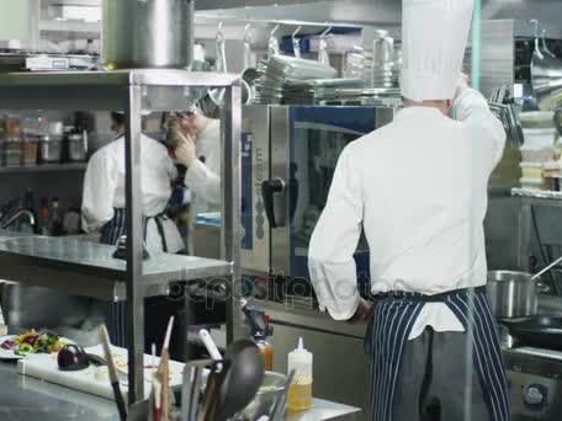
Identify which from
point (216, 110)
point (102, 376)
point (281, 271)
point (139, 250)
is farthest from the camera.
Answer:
point (216, 110)

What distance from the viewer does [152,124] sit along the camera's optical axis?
19.2 ft

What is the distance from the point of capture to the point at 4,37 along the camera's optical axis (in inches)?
152

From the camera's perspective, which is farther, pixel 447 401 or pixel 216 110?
pixel 216 110

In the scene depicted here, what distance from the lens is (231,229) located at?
2022 mm

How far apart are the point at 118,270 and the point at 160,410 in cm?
38

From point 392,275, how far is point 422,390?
0.94 ft

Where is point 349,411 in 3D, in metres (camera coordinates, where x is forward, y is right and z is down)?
(2.07, 0.14, 0.41)

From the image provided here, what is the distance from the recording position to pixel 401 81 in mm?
2517

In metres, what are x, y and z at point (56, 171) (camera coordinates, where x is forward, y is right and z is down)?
(6.03, -1.33, -0.23)

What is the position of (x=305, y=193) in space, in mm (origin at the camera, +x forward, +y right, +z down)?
(3383, 80, -55)

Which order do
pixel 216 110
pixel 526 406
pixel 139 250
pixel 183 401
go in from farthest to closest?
pixel 216 110, pixel 526 406, pixel 139 250, pixel 183 401

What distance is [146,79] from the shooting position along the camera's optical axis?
1829 millimetres

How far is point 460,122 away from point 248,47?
1.74m

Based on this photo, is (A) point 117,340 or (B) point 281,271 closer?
(B) point 281,271

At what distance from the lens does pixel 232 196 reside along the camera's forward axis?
2020 mm

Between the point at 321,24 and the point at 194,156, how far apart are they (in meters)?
1.01

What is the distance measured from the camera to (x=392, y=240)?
243 cm

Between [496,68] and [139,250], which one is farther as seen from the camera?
[496,68]

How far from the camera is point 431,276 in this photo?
2.38 m

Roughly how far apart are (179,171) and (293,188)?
1.80 metres

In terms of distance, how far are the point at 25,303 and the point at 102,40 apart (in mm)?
2859

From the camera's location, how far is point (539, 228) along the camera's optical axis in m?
3.12
